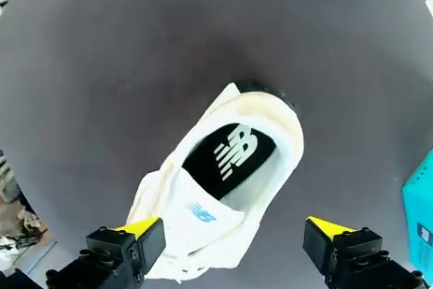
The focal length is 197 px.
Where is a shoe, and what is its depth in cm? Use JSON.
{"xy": [273, 137], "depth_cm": 12.0}
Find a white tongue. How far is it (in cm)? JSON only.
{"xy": [189, 217], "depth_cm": 14.7}
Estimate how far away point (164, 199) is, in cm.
14.2
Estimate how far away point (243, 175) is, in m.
0.194
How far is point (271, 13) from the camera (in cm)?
19.4
